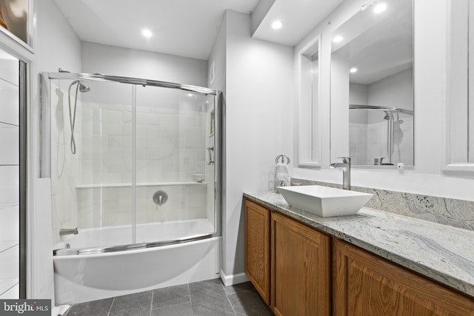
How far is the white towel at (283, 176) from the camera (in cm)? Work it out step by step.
Opposite edges: (280, 163), (280, 186)
Physical size ≈ 22.9 cm
Size in pixels = 186 - 163 = 23 px
Focal length ≈ 210 px
Depth = focal length * physical size / size in pixels = 210 * 22.9 / 23 = 209.1 cm
